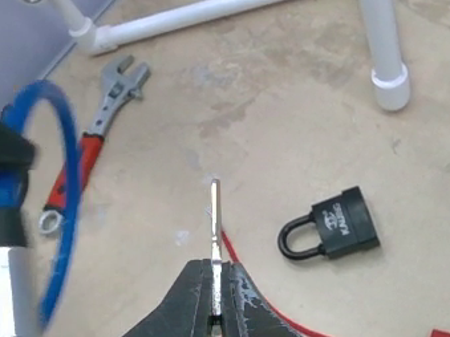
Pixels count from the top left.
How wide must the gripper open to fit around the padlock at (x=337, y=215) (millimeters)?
51 mm

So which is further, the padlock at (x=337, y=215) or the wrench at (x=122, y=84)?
The wrench

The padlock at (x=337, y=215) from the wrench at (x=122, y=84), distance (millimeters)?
341 mm

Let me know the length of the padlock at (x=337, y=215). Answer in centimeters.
9.0 cm

